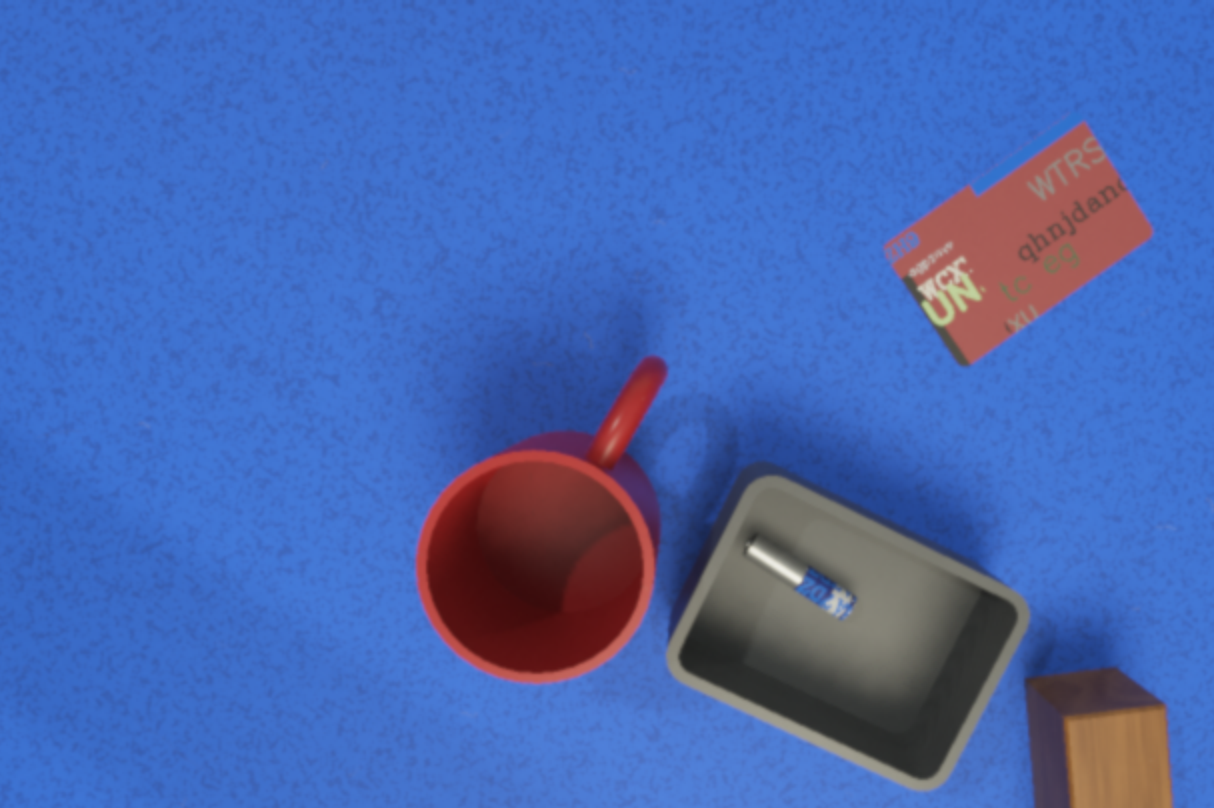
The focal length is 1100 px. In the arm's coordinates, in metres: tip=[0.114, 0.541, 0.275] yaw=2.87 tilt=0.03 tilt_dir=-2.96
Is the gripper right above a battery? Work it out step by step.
Battery: at (799, 577)
Going straight down, the gripper lands at: (696, 531)
Error right in the picture ≈ 0.036 m
Error up in the picture ≈ -0.015 m
Picture right, in the arm's axes = (cos(yaw), sin(yaw)) = (cos(2.87), sin(2.87)) = (-0.963, 0.268)
Picture up, in the arm's axes = (-sin(yaw), cos(yaw)) = (-0.268, -0.963)
Move = error right × picture right + error up × picture up = 0.036 × (-0.963, 0.268) + (-0.015) × (-0.268, -0.963) = (-0.031, 0.024) m
Target = tip + move = (0.114, 0.541) + (-0.031, 0.024) = (0.083, 0.565) m
Length of the move = √((-0.031)² + 0.024²) = 0.039 m
Lined up (within 0.02 m)? 0.039 ≥ 0.02, so no
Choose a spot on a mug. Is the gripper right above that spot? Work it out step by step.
Mug: at (547, 549)
Going straight down, the gripper lands at: (696, 531)
Error right in the picture ≈ -0.054 m
Error up in the picture ≈ -0.006 m
Picture right, in the arm's axes = (cos(yaw), sin(yaw)) = (cos(2.87), sin(2.87)) = (-0.963, 0.268)
Picture up, in the arm's axes = (-sin(yaw), cos(yaw)) = (-0.268, -0.963)
Move = error right × picture right + error up × picture up = -0.054 × (-0.963, 0.268) + (-0.006) × (-0.268, -0.963) = (0.054, -0.009) m
Target = tip + move = (0.114, 0.541) + (0.054, -0.009) = (0.168, 0.532) m
Length of the move = √(0.054² + (-0.009)²) = 0.055 m
Lined up (within 0.02 m)? 0.055 ≥ 0.02, so no
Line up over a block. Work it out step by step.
Block: at (1101, 799)
Going straight down, the gripper lands at: (696, 531)
Error right in the picture ≈ 0.138 m
Error up in the picture ≈ -0.085 m
Picture right, in the arm's axes = (cos(yaw), sin(yaw)) = (cos(2.87), sin(2.87)) = (-0.963, 0.268)
Picture up, in the arm's axes = (-sin(yaw), cos(yaw)) = (-0.268, -0.963)
Move = error right × picture right + error up × picture up = 0.138 × (-0.963, 0.268) + (-0.085) × (-0.268, -0.963) = (-0.110, 0.119) m
Target = tip + move = (0.114, 0.541) + (-0.110, 0.119) = (0.004, 0.660) m
Length of the move = √((-0.110)² + 0.119²) = 0.162 m
Lined up before moving (within 0.02 m)? 0.162 ≥ 0.02, so no
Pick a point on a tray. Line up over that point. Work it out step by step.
Tray: at (863, 665)
Going straight down, the gripper lands at: (696, 531)
Error right in the picture ≈ 0.062 m
Error up in the picture ≈ -0.051 m
Picture right, in the arm's axes = (cos(yaw), sin(yaw)) = (cos(2.87), sin(2.87)) = (-0.963, 0.268)
Picture up, in the arm's axes = (-sin(yaw), cos(yaw)) = (-0.268, -0.963)
Move = error right × picture right + error up × picture up = 0.062 × (-0.963, 0.268) + (-0.051) × (-0.268, -0.963) = (-0.046, 0.066) m
Target = tip + move = (0.114, 0.541) + (-0.046, 0.066) = (0.068, 0.607) m
Length of the move = √((-0.046)² + 0.066²) = 0.080 m
Lined up before moving (within 0.02 m)? 0.080 ≥ 0.02, so no
